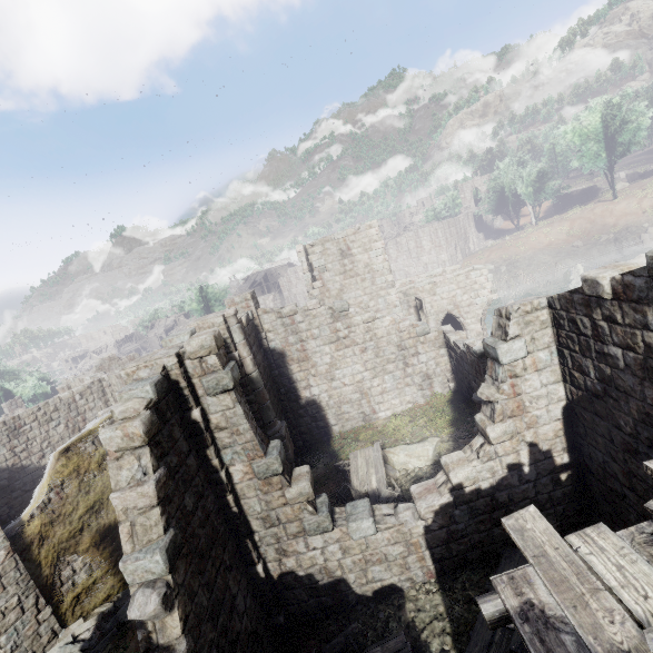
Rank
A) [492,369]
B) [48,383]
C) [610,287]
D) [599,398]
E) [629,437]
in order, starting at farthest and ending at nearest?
[48,383]
[492,369]
[599,398]
[629,437]
[610,287]

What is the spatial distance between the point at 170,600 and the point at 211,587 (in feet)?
4.82

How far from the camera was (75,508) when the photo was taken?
12712 mm

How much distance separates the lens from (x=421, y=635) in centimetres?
847

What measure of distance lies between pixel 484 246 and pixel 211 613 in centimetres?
6165

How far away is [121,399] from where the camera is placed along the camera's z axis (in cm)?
712

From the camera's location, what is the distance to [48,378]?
5417cm

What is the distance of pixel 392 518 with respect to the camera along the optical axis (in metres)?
9.37

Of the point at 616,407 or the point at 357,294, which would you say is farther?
the point at 357,294

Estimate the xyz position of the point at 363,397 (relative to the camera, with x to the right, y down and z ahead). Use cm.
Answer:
(189, 365, 1838)

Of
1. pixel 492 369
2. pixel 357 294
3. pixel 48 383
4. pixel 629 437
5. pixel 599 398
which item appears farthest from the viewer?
pixel 48 383

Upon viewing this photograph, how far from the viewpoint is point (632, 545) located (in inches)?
120

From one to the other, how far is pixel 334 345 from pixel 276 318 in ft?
10.3

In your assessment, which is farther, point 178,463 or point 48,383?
point 48,383

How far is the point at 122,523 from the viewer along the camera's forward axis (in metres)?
6.18

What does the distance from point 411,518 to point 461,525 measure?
1354mm

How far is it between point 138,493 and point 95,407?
20.1 metres

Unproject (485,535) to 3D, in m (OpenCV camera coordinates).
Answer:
(4.16, 5.46, 9.40)

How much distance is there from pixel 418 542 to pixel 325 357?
9.77 metres

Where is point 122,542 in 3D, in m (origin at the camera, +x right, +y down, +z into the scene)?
(-3.43, 3.64, 6.12)

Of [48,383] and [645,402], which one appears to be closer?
[645,402]

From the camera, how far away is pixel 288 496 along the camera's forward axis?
29.5 feet

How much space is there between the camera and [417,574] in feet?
31.4
